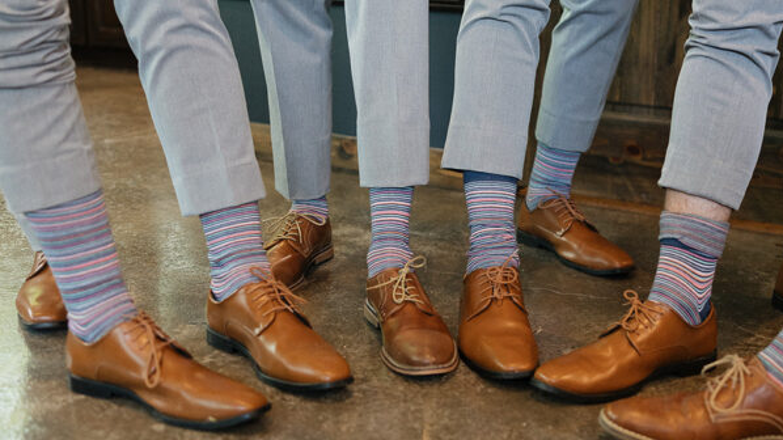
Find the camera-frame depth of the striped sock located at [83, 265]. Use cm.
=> Roughly 164.1cm.
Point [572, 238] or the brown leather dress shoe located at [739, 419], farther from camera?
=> Looks like point [572, 238].
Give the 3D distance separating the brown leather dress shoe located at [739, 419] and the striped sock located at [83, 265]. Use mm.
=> My estimate is 793mm.
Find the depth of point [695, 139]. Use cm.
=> 172.8cm.
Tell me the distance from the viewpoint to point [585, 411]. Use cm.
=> That's 169.6cm.
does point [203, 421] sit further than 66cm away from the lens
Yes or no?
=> Yes
